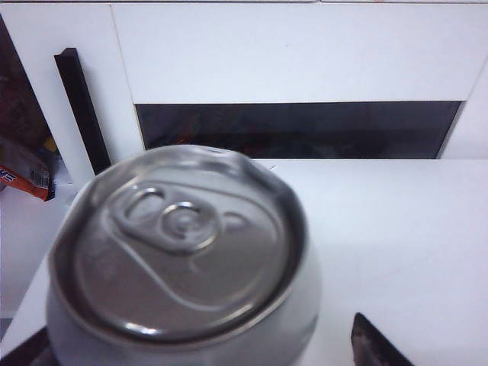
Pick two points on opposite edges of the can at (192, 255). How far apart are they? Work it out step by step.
Actual span ≈ 15.8 cm
Opposite edges: (49, 255), (316, 255)
Span in pixels = 316 - 49 = 267 px
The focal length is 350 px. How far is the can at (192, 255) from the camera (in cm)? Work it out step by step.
Depth = focal length × actual span / span in pixels = 350 × 15.8 / 267 = 20.7 cm
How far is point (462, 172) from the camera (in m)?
0.277
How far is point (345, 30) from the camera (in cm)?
23.3
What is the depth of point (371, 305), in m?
0.187
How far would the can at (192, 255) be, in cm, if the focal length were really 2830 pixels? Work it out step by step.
Depth = focal length × actual span / span in pixels = 2830 × 15.8 / 267 = 167.5 cm
